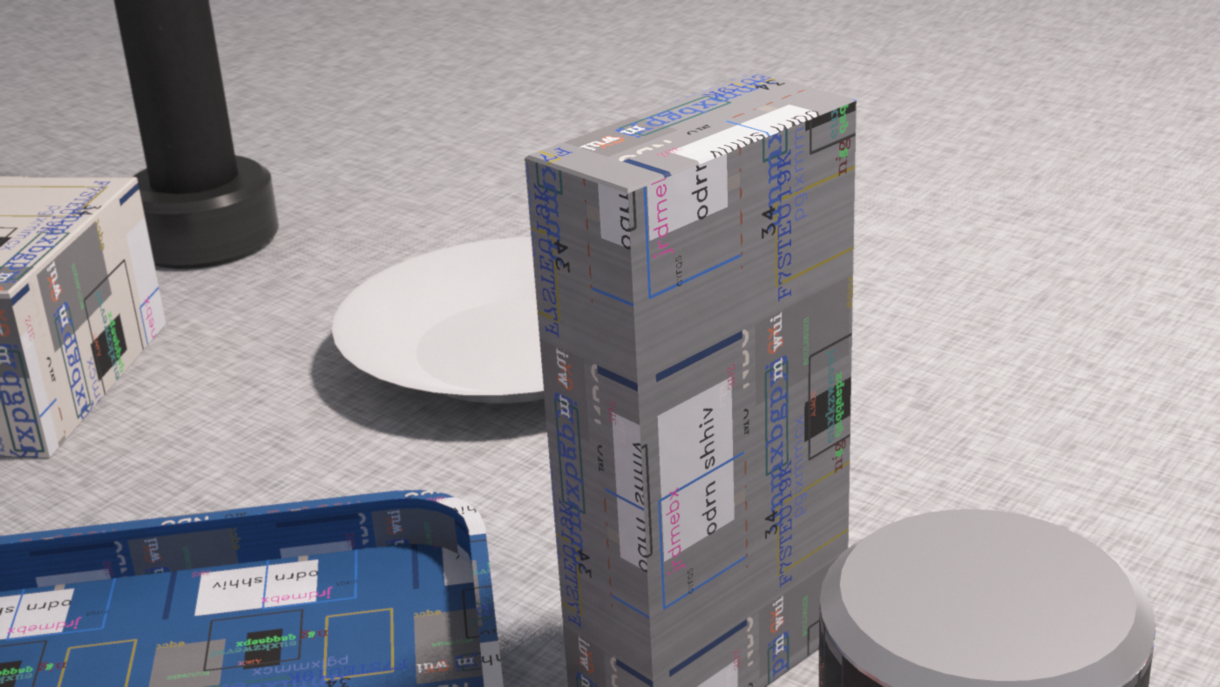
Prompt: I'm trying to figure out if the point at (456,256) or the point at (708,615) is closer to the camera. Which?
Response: the point at (708,615)

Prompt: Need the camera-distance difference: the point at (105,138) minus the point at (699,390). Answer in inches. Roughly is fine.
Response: 22in

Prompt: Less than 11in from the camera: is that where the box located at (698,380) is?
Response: no

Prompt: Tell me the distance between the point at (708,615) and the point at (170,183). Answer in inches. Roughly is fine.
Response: 17in

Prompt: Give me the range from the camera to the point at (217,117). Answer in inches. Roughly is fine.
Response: 31in

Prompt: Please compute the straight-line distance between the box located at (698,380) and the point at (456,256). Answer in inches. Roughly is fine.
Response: 13in

